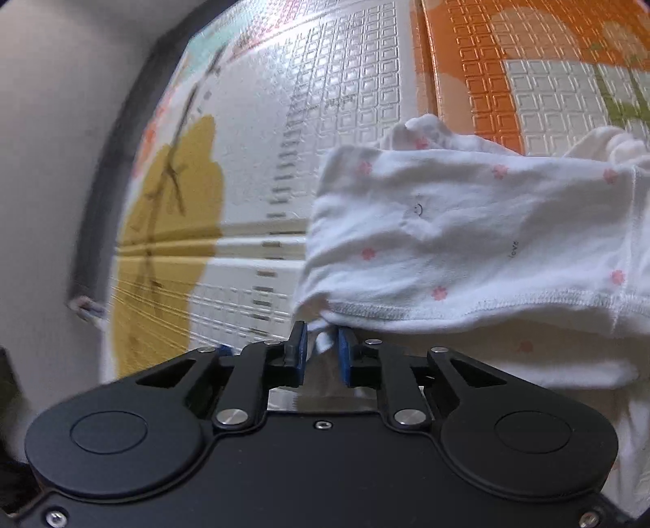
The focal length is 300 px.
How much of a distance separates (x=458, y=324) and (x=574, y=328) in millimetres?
55

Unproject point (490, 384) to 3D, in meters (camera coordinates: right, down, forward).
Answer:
(0.045, 0.034, 0.068)

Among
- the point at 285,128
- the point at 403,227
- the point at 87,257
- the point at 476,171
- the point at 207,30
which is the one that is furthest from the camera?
the point at 87,257

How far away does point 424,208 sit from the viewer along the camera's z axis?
14.6 centimetres

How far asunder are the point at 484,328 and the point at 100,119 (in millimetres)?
1649

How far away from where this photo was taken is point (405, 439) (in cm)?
4.9

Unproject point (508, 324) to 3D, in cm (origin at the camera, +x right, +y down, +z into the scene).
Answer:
(8.4, 3.0, 11.7)

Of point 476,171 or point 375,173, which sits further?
point 375,173

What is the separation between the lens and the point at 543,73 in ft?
0.469

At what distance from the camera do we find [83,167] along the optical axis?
1019 millimetres

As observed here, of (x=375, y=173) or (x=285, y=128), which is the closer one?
(x=375, y=173)

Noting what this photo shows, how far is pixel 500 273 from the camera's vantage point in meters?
0.123

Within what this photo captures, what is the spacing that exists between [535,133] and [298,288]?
17.6 cm

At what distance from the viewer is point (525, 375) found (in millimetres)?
110

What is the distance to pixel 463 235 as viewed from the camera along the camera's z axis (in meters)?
0.133

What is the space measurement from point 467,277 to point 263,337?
0.147 metres

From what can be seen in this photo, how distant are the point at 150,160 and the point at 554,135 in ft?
1.875

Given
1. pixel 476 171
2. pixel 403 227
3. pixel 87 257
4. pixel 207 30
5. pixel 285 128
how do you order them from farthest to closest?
1. pixel 87 257
2. pixel 207 30
3. pixel 285 128
4. pixel 403 227
5. pixel 476 171

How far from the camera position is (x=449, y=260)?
138 millimetres

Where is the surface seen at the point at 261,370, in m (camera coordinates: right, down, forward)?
(-0.017, 0.030, 0.076)

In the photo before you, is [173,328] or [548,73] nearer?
[548,73]

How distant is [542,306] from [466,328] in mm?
35

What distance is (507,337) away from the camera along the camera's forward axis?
0.117 m
